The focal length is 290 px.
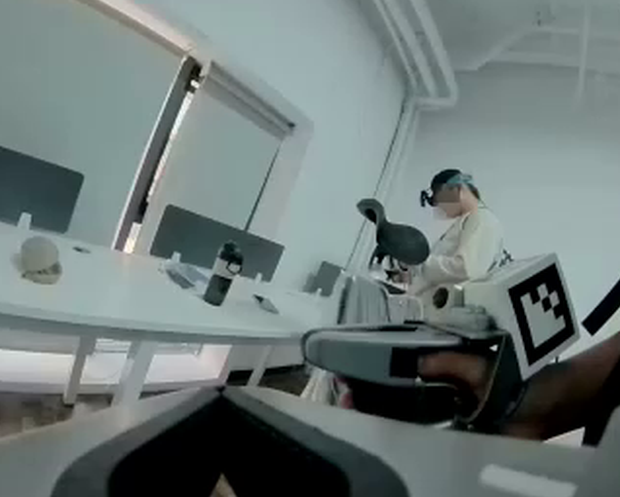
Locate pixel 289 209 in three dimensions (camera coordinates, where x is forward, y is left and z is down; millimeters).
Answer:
(1859, 125, -247)

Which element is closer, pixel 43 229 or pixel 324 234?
pixel 43 229

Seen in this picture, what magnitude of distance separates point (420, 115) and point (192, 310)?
10.317ft

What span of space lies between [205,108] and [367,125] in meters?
1.463

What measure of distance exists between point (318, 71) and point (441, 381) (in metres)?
2.000

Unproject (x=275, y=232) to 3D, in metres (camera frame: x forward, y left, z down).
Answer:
(1.816, 0.207, -0.097)

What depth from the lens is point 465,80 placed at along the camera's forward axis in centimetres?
283.0

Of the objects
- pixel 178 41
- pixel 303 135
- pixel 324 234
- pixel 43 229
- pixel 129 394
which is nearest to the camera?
pixel 129 394

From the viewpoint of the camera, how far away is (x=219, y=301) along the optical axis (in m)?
0.929

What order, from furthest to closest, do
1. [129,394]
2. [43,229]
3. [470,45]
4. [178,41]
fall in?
[470,45] > [178,41] > [43,229] > [129,394]

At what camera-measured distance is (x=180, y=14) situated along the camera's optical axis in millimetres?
979

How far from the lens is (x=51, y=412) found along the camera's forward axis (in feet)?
2.883

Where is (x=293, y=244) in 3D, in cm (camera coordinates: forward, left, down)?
(199.6, 10.9, -2.7)

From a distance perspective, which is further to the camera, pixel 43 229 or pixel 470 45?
pixel 470 45

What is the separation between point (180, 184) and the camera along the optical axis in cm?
141.3

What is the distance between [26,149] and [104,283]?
2.357 feet

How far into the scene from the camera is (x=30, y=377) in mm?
889

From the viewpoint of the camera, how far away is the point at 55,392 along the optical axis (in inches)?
38.19

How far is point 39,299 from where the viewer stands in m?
0.416

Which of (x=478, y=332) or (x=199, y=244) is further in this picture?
(x=199, y=244)

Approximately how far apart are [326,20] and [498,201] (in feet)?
6.631

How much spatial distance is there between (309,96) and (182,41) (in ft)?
2.760

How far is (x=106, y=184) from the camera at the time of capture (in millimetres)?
1064
